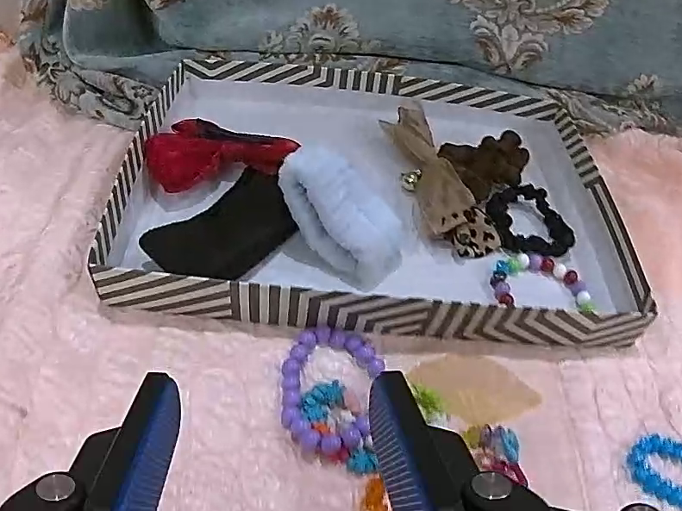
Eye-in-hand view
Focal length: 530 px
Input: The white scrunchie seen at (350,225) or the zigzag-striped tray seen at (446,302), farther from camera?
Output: white scrunchie
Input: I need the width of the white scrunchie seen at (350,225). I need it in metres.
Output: 0.046
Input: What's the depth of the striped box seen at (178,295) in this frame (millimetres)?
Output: 272
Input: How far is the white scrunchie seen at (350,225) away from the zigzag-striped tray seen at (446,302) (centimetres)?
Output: 7.1
